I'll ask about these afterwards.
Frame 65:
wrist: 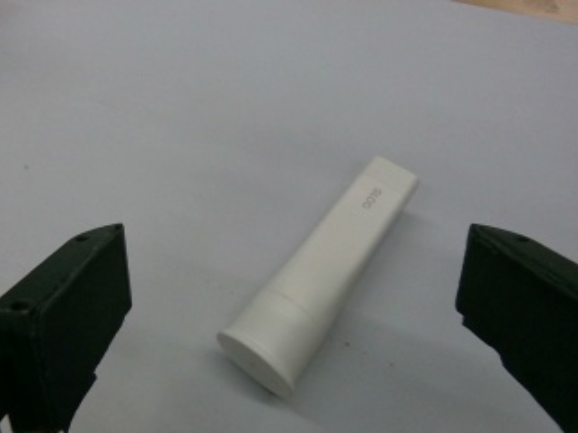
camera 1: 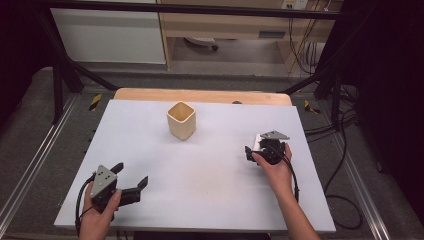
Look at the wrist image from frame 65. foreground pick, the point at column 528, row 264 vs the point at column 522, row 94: point at column 528, row 264
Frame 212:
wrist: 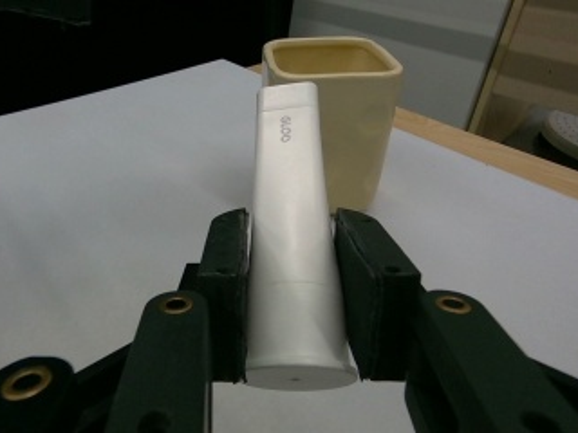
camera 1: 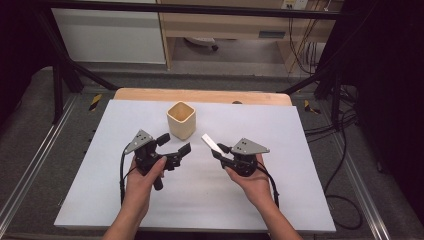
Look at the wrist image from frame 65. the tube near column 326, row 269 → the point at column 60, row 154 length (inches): 5.0
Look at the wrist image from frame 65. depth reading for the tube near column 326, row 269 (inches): 4.7
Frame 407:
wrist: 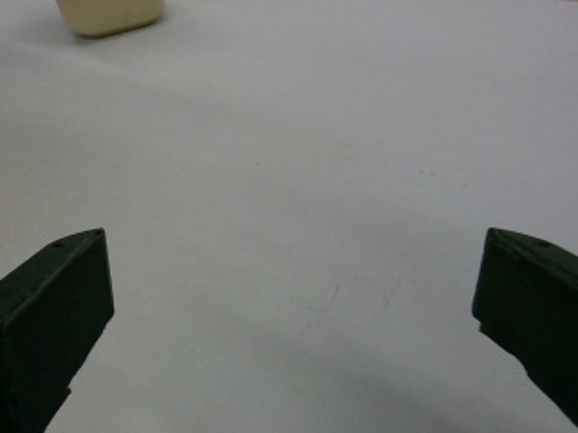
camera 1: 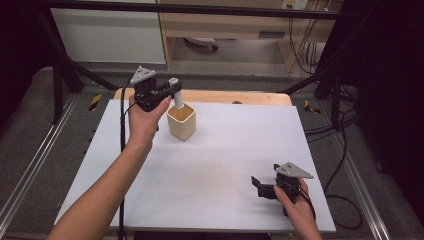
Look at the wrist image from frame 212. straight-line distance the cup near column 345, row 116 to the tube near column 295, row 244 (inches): 7.0
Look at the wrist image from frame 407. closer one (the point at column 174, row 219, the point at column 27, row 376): point at column 27, row 376
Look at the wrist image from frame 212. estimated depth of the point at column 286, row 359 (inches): 2.7
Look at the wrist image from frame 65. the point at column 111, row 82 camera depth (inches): 7.5
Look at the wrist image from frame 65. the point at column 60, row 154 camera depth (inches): 6.4
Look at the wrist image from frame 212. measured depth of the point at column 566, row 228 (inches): 12.0
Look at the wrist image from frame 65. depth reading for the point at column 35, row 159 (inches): 6.3
